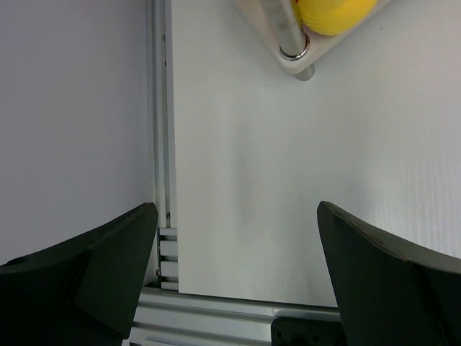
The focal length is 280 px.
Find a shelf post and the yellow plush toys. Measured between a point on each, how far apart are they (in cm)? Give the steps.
Shelf post: at (288, 29), depth ~ 22.9 cm
Yellow plush toys: at (331, 11), depth ~ 21.6 cm
Offset in the image plane ~ 3.2 cm
Depth offset = 22.9 - 21.6 = 1.3 cm
Total distance = sqrt(offset in the image plane**2 + depth offset**2) = sqrt(3.2**2 + 1.3**2) = 3.5 cm
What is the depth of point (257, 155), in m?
0.350
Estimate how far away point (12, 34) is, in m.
0.284
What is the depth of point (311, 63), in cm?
28.2
